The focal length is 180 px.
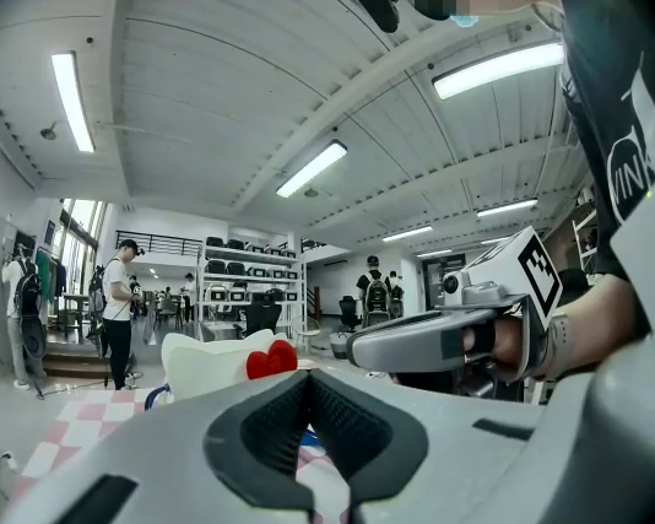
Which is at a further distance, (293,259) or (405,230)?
(405,230)

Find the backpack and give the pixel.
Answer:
[216,363]

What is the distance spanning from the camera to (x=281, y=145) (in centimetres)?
203.4

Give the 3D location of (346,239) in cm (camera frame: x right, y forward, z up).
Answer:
(51.1, 497.8, 59.3)

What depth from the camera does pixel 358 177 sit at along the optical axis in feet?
9.107

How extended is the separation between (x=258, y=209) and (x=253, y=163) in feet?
4.188

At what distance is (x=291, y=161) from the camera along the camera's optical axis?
2323mm

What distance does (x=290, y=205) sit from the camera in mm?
3451

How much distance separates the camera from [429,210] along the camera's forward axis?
12.509 feet

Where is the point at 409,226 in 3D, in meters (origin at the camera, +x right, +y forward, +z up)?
(2.047, 4.534, 0.905)

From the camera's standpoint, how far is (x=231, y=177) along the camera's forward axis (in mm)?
2438

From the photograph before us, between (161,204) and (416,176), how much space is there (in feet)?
13.674

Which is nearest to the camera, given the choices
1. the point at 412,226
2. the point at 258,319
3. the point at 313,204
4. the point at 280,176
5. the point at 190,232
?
the point at 258,319

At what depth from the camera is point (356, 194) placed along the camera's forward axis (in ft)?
10.622

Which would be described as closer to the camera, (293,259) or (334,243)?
(293,259)

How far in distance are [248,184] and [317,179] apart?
1.085 m

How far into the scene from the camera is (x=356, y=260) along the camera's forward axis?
16.131 feet

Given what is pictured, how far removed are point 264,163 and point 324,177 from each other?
2.988 feet
